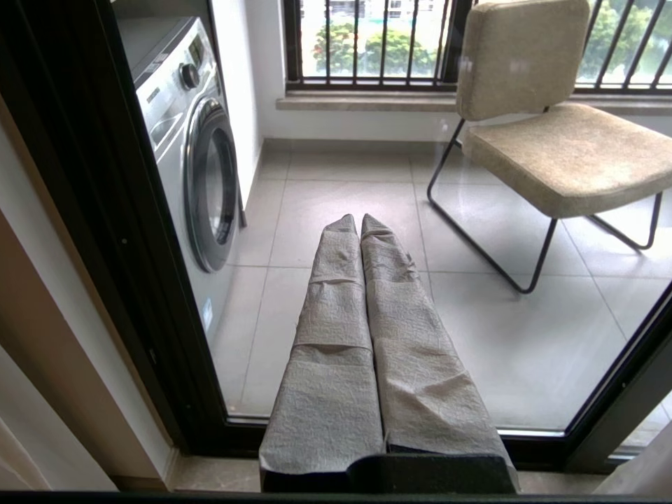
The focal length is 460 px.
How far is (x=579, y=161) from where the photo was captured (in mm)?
1481

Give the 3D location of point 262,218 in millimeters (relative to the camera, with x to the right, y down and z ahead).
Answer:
(-291, -131, 1835)

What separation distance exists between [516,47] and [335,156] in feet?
2.865

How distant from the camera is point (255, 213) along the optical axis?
185.6cm

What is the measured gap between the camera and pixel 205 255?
1.145m

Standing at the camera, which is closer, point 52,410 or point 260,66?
point 52,410

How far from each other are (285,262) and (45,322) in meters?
1.052

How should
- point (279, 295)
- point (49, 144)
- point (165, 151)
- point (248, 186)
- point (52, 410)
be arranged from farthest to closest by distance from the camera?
point (248, 186) → point (279, 295) → point (165, 151) → point (52, 410) → point (49, 144)

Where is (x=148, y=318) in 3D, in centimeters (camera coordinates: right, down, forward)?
(-34.9, 12.6, 83.9)

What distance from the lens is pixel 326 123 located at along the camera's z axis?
2.141 m

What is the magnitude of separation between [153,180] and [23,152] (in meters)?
0.166

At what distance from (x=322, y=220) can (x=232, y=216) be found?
0.514m

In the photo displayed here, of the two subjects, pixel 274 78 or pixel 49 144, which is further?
pixel 274 78

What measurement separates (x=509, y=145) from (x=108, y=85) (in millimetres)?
1329

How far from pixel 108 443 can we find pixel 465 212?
4.908 feet

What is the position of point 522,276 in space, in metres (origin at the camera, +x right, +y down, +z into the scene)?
(0.658, 0.089, 1.628)

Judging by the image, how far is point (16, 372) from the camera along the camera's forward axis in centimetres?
66.2

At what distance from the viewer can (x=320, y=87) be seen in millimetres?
2123

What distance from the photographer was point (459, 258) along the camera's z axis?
66.94 inches

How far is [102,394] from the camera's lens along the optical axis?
2.530 feet

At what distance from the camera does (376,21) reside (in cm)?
201.0

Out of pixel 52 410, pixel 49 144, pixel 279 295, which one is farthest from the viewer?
pixel 279 295
